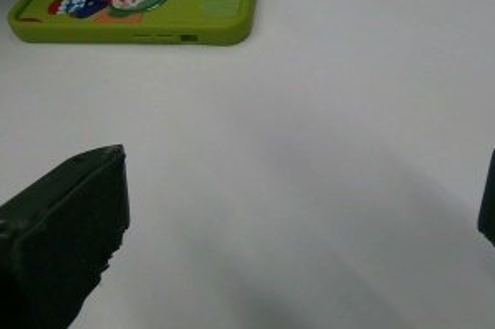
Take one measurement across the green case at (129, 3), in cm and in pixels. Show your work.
Actual size ≈ 15.3 cm
Edge pixels: (17, 3), (253, 3)
Size in pixels = 253 − 17 = 236 px
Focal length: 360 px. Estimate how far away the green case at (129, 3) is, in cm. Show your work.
Depth = focal length × actual size ÷ size in pixels = 360 × 15.3 ÷ 236 = 23.3 cm
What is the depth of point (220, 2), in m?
0.228
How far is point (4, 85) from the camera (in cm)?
20.6
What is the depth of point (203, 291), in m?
0.132
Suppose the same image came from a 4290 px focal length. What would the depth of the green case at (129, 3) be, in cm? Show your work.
Depth = focal length × actual size ÷ size in pixels = 4290 × 15.3 ÷ 236 = 278.1 cm
